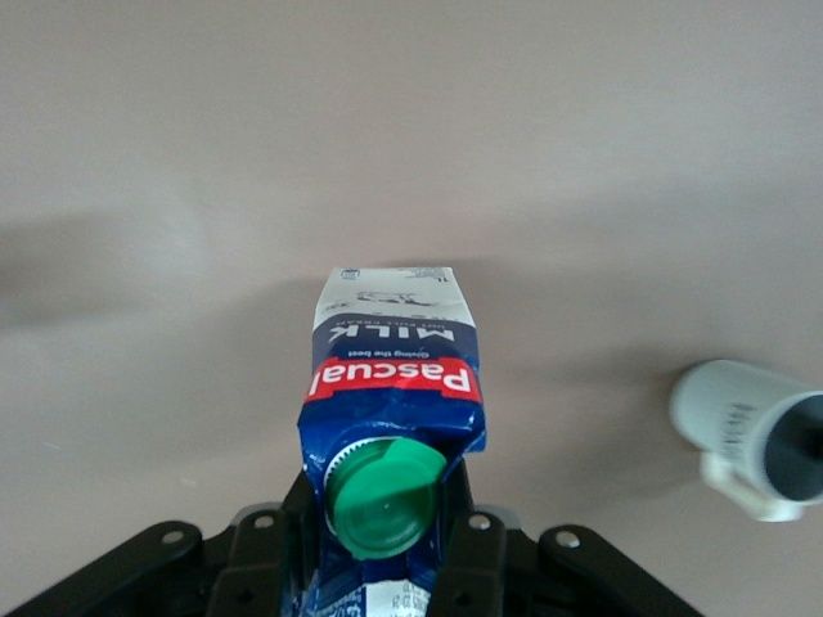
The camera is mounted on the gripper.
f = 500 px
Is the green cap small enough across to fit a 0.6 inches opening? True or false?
False.
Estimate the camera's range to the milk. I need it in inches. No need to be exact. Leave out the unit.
6
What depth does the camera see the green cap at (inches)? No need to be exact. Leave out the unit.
5
